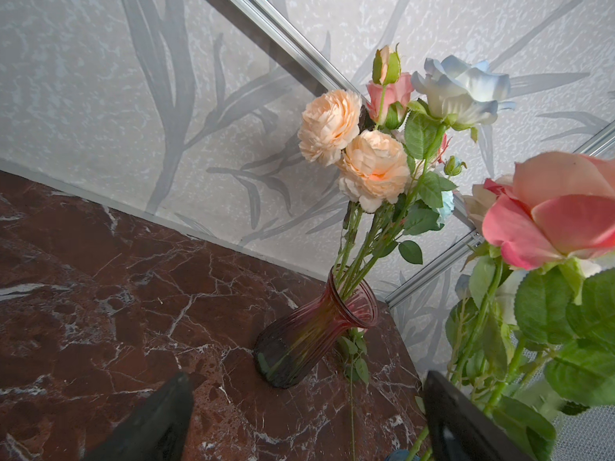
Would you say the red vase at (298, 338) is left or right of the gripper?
From what I can see, left.

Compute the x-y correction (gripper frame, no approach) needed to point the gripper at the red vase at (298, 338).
You'd move 12 millimeters left and 241 millimeters down.

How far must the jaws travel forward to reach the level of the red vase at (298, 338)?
244 millimeters from the fingertips.

